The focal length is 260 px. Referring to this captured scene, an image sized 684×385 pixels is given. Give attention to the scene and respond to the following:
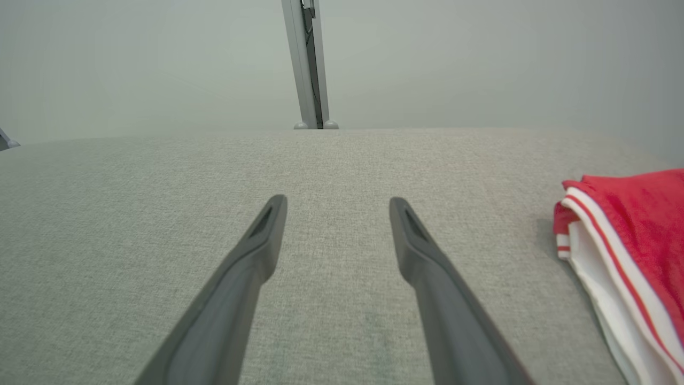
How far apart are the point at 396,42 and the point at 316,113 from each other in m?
0.243

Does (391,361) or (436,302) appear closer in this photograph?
(436,302)

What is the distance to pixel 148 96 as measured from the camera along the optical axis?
66.3cm

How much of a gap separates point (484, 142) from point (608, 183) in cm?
16.4

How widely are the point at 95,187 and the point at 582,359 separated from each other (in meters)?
0.428

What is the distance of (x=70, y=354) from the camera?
142 mm

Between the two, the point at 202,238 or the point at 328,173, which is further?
the point at 328,173

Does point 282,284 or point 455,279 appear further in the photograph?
point 282,284

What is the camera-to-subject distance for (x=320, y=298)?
159 mm

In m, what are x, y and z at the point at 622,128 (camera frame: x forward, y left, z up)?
(0.577, -0.659, 0.138)

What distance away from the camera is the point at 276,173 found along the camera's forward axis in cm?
27.3

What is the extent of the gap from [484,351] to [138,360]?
0.174m

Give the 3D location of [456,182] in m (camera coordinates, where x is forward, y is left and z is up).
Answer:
(0.243, -0.108, 0.006)

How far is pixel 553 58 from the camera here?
520 mm

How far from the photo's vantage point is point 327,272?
173mm

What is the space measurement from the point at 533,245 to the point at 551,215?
1.69 inches

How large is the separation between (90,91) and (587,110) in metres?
1.220

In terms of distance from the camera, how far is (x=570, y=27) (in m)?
0.484

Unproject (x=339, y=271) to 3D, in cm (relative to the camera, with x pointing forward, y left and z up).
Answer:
(17.3, 0.0, -5.5)

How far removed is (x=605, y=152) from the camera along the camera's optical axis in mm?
284

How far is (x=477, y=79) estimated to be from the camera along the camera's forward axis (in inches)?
22.25

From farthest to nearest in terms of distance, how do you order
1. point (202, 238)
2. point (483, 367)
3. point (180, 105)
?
point (180, 105) → point (202, 238) → point (483, 367)

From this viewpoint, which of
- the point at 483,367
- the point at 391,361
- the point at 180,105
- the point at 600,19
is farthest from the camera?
the point at 180,105
